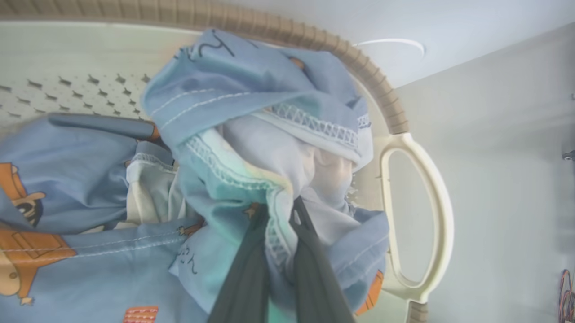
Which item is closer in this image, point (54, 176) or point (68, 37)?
point (68, 37)

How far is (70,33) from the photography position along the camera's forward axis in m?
0.088

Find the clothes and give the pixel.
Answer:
[251, 90]

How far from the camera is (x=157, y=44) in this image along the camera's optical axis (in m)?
0.104

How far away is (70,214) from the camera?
0.478 feet

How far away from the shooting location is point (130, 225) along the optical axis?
0.156 meters

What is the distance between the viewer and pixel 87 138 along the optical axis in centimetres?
15.5

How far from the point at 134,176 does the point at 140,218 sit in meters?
0.030

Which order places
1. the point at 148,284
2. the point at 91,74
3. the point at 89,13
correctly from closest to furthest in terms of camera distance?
the point at 89,13 → the point at 91,74 → the point at 148,284

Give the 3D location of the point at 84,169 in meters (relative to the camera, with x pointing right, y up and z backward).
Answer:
(-0.142, -0.010, -0.152)

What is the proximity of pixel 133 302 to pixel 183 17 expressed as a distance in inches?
6.62

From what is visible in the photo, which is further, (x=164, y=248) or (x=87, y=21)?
(x=164, y=248)

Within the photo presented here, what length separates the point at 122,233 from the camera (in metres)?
0.150

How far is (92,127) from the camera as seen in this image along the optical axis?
0.531 ft

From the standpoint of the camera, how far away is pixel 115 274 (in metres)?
0.139

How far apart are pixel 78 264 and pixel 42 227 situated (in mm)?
36

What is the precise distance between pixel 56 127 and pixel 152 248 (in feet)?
0.338

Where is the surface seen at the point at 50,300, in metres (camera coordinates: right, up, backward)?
(-0.137, -0.085, -0.120)
